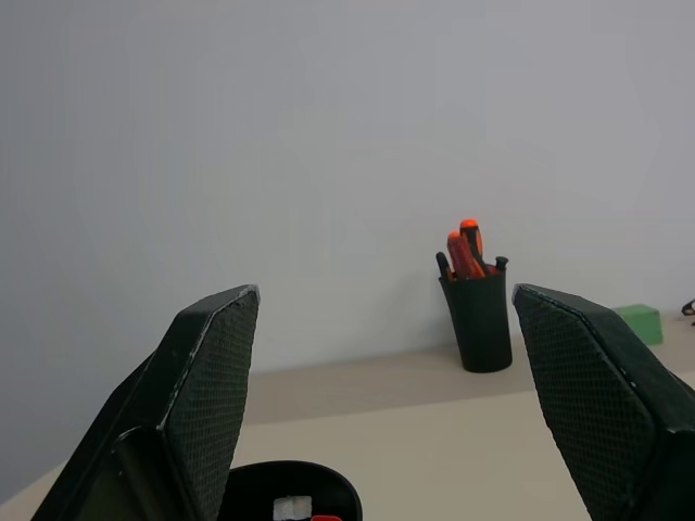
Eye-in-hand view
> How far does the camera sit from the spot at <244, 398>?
I'd estimate 9.2 cm.
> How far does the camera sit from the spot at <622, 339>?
I'd estimate 7.0 cm.
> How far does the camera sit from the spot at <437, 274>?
I'd estimate 60.9 cm.
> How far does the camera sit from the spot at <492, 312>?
I'd estimate 49.8 cm.
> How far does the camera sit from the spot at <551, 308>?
I'd estimate 8.4 cm.
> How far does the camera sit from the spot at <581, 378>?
I'd estimate 7.3 cm.
